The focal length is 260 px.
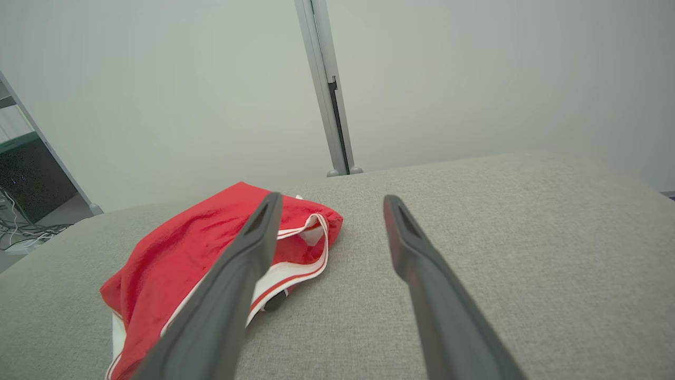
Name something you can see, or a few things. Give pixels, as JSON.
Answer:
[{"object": "dark cabinet", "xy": [27, 180]}]

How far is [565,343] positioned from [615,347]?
3.2cm

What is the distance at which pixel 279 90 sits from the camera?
67.3 cm

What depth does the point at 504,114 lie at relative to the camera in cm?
63.7

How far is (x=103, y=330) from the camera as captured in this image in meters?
0.258

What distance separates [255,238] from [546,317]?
0.762ft

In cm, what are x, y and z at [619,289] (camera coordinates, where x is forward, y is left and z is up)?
(19.4, -22.9, -8.3)

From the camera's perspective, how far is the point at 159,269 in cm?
21.0

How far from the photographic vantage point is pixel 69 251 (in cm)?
43.0

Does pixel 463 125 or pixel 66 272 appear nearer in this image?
pixel 66 272

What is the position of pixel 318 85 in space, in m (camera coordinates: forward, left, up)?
(0.659, 0.046, 0.260)

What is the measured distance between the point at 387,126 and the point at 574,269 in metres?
0.532

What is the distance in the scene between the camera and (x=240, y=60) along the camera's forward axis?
2.119 ft

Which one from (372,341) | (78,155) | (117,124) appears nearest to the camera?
(372,341)

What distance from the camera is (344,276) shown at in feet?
0.842

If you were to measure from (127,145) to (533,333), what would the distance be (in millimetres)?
1064

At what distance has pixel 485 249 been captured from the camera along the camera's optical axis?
0.834 feet

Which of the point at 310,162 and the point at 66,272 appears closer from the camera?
the point at 66,272
